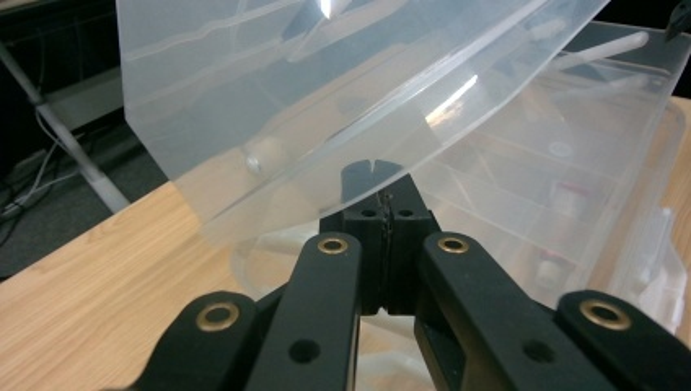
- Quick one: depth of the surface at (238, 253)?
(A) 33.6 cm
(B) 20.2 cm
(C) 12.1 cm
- (A) 33.6 cm
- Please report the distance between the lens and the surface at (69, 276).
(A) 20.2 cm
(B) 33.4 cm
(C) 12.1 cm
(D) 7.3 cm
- (B) 33.4 cm
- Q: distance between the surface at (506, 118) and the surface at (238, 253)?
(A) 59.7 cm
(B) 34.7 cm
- (B) 34.7 cm
